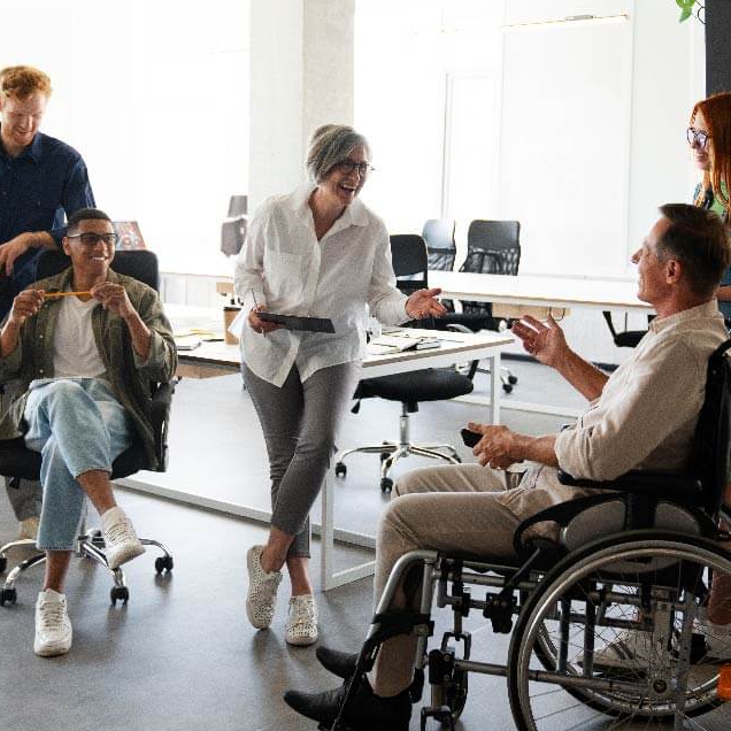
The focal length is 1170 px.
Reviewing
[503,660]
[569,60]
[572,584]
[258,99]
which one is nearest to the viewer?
[572,584]

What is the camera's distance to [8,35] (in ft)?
30.7

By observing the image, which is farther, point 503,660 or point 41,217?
point 41,217

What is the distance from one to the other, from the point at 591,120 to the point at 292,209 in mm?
5722

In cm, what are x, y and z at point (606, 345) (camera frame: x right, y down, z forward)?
(180, -15, 876)

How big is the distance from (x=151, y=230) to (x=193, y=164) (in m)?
0.82

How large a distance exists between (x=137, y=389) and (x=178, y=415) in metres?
3.15

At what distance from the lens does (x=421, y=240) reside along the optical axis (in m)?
5.75

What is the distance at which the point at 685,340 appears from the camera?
7.52ft

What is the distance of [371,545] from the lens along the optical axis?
4246mm

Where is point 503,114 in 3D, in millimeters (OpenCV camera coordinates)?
(1067, -1935, 9041)

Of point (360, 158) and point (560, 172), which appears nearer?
point (360, 158)

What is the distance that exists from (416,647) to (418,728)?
0.47 meters

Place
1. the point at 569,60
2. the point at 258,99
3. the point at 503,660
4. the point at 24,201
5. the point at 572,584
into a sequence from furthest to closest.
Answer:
the point at 569,60, the point at 258,99, the point at 24,201, the point at 503,660, the point at 572,584

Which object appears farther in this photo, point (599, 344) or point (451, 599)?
point (599, 344)

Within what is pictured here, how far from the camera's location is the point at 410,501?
2.43 m

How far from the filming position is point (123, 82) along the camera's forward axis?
10495mm

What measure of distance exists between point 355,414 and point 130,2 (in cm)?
558

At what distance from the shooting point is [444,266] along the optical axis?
8.57 meters

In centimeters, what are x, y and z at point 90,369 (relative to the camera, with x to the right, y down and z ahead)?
(-86, 1, 364)

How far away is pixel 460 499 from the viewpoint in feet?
7.99

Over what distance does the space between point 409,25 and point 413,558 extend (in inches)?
348

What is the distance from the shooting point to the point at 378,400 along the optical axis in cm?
726
